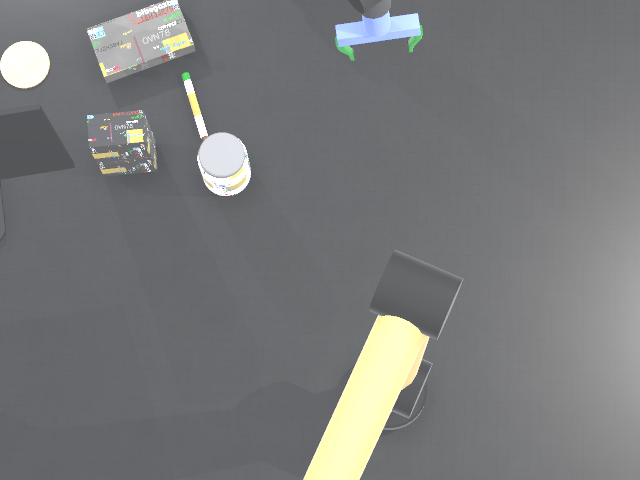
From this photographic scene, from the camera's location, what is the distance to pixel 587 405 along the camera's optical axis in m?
2.831

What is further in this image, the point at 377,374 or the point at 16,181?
the point at 16,181

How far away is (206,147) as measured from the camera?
283.0 centimetres

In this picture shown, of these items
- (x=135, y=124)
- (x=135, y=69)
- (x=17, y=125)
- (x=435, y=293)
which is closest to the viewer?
(x=435, y=293)

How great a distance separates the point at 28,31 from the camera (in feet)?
9.902

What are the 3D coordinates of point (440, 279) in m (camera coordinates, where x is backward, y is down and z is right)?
(-2.344, 0.056, 0.172)

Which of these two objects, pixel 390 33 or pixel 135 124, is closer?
pixel 390 33

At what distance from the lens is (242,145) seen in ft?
9.288

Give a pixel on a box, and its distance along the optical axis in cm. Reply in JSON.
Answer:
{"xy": [122, 143], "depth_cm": 277.6}

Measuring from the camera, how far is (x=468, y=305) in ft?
9.440

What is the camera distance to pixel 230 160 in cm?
282.4

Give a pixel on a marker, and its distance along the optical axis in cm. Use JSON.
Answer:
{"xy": [194, 106], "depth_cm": 296.2}

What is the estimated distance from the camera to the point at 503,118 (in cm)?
295.8

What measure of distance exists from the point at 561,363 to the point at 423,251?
1.019 ft

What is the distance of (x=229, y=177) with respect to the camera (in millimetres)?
2833

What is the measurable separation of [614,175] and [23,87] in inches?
42.53

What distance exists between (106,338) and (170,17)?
595mm

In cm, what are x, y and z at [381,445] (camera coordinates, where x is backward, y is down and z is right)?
(-282.2, 35.4, 10.6)

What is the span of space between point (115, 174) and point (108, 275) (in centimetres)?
18.4
